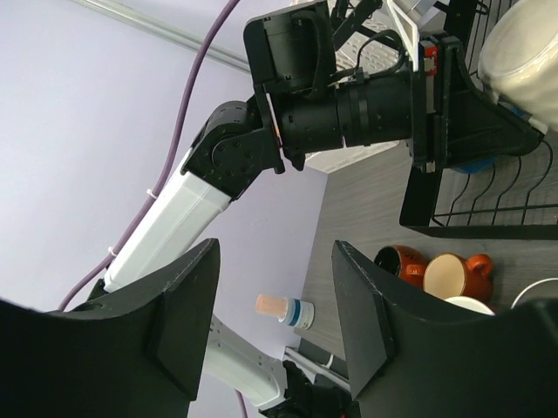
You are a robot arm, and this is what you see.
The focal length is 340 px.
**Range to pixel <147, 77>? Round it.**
88 cm, roughly.

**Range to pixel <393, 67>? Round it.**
27 cm, roughly.

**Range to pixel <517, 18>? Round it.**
27 cm, roughly.

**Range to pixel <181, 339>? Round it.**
9 cm, roughly.

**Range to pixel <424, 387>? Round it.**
6 cm, roughly.

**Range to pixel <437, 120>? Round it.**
26 cm, roughly.

